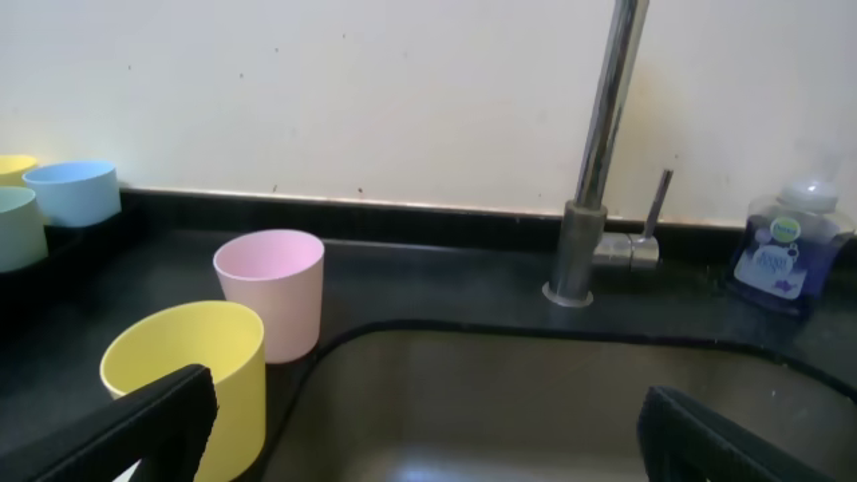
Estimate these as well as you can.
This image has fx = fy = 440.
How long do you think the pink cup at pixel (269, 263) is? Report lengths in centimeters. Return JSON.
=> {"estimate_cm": 10}
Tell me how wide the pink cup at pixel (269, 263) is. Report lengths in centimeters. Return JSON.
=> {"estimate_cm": 6}
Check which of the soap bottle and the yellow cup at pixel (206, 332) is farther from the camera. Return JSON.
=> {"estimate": "soap bottle"}
